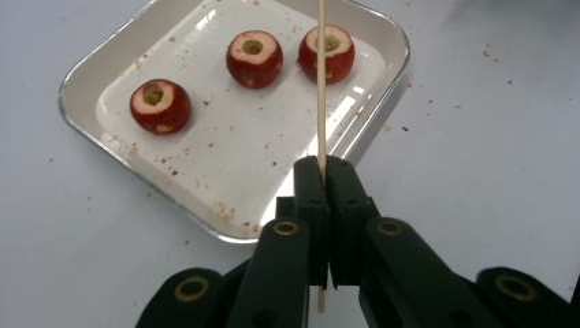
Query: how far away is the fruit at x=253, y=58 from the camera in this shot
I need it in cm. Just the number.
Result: 15.5
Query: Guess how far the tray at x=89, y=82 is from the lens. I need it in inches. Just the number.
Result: 6.6
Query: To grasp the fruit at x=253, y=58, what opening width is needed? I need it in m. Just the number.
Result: 0.030
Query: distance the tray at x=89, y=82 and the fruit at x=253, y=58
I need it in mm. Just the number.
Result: 96
